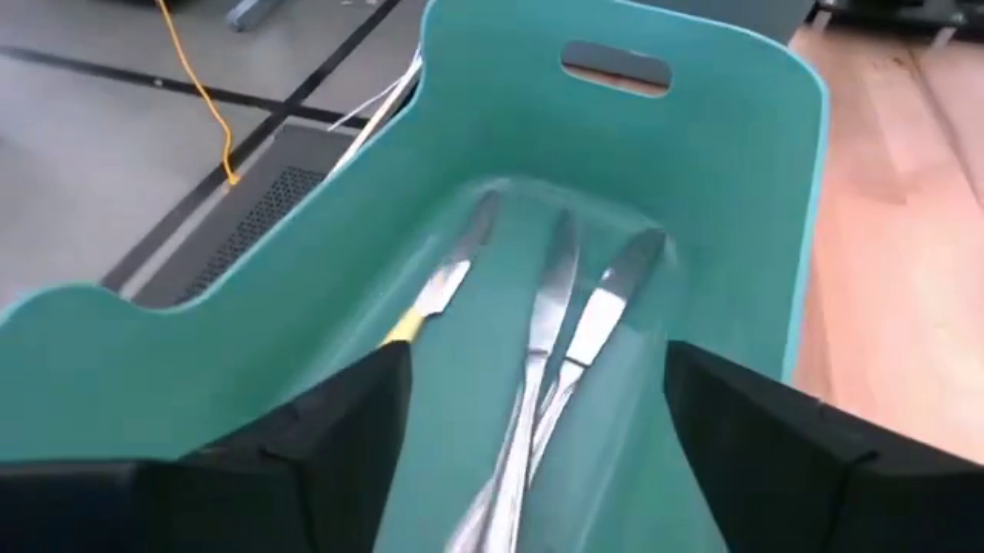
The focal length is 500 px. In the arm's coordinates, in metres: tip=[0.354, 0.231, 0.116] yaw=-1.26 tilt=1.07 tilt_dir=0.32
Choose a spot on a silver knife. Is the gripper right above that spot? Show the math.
Silver knife: pixel (631, 268)
Spot straight below the gripper: (528, 522)
Error right in the picture ≈ 0.064 m
Error up in the picture ≈ 0.134 m
Picture right, in the arm's axes = (cos(yaw), sin(yaw)) = (cos(-1.26), sin(-1.26)) = (0.306, -0.952)
Picture up, in the arm's axes = (-sin(yaw), cos(yaw)) = (0.952, 0.306)
Move = error right * picture right + error up * picture up = 0.064 * (0.306, -0.952) + 0.134 * (0.952, 0.306) = (0.147, -0.020) m
Goal = tip + move = (0.354, 0.231) + (0.147, -0.020) = (0.501, 0.211) m
Length of the move = sqrt(0.147^2 + (-0.020)^2) = 0.148 m
Lined up (within 0.02 m)? 0.148 >= 0.02, so no
